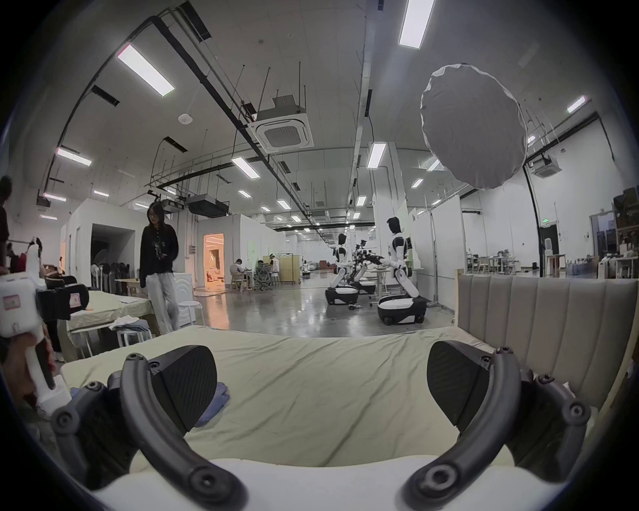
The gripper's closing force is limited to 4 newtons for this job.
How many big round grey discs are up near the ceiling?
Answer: One
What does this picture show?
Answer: It shows a wide view of a large white indoor workspace, with a bed covered in a pale green sheet in front, black gripper parts at the bottom edge, and people and robots further back.
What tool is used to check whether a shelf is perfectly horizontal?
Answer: A spirit level
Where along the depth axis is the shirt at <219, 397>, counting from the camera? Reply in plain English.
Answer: Depth: 1.5 feet.
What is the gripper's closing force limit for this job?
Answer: The closing force limit is 4 newtons.
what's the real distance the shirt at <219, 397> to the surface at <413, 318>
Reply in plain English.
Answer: About 8.5 feet, straight-line.
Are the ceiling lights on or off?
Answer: They are on
